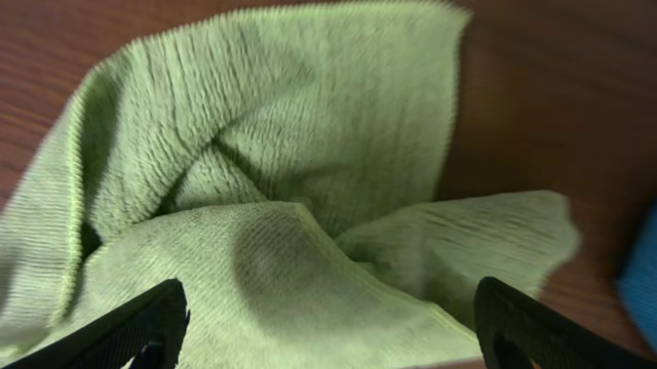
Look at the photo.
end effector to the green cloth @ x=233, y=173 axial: 7.1cm.
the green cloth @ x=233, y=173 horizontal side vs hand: Left.
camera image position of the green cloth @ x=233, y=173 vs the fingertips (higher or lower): Higher.
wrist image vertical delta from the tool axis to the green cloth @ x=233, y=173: 1.1cm up.
